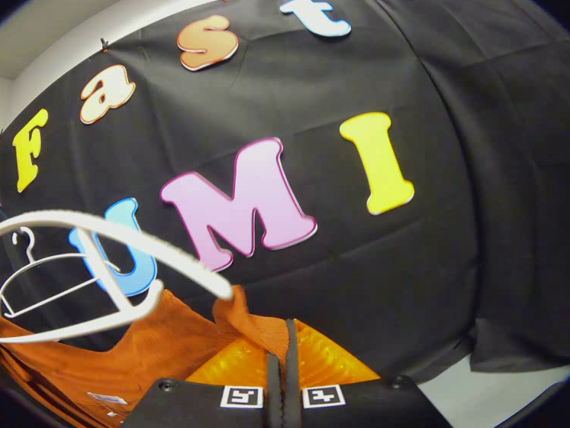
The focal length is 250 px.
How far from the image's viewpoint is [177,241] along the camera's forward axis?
60.8 centimetres

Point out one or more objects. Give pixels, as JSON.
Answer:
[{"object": "hanger", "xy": [95, 222]}]

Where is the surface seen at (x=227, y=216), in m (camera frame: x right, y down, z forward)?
(-0.148, 0.008, 0.611)

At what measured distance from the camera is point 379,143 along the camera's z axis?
2.048ft

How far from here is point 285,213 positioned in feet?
2.033

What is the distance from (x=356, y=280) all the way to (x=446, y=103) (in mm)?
735

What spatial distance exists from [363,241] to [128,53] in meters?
1.077

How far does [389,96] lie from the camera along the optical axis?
0.617m

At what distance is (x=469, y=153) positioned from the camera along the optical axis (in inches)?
24.57

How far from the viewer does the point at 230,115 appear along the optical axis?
592 mm

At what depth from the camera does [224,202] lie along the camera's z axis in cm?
60.7

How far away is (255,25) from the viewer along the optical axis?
0.569 meters

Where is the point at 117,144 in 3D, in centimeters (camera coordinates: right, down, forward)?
(-49.8, -23.2, 57.4)

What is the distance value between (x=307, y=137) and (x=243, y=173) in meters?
0.198

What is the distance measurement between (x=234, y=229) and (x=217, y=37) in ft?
2.290
